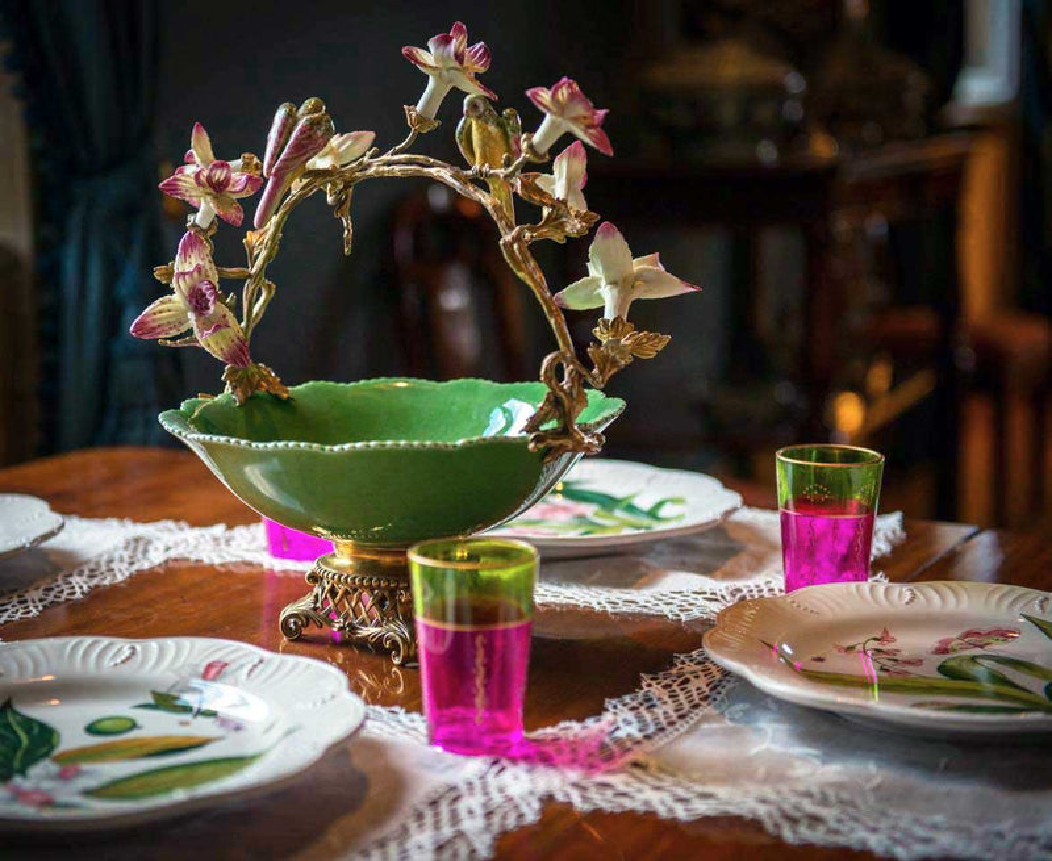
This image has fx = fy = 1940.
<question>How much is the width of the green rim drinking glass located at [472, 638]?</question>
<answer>7 cm.</answer>
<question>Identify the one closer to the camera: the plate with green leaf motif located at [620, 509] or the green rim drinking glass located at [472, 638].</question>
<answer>The green rim drinking glass.</answer>
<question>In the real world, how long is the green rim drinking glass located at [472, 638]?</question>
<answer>13 cm.</answer>
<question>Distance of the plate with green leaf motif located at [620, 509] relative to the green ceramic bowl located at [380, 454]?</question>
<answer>45 cm.</answer>
